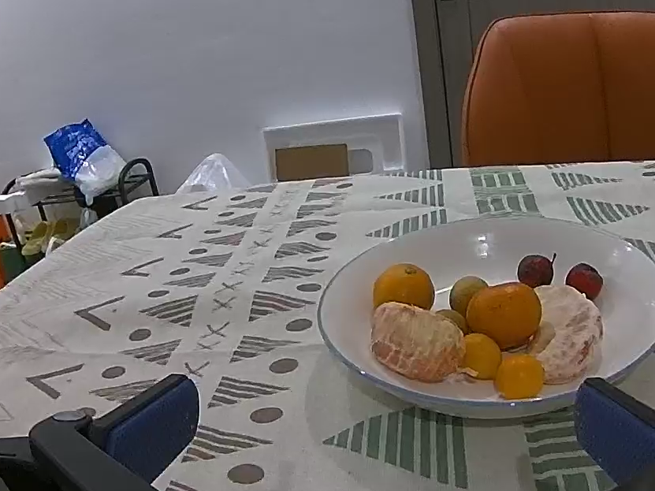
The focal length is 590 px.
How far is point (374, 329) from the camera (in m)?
0.351
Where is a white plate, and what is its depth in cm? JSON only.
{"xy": [486, 247], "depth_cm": 42.6}
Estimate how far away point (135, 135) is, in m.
2.051
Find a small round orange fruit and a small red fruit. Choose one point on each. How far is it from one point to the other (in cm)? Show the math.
Small round orange fruit: pixel (403, 283), depth ≈ 37.5 cm
Small red fruit: pixel (583, 276), depth ≈ 36.9 cm
Gap in the image plane ≈ 11.8 cm
Depth gap = 37.5 − 36.9 = 0.6 cm
Straight-line distance = √(gap in the image plane² + depth gap²) = √(11.8² + 0.6²) = 11.8 cm
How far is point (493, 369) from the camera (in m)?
0.313
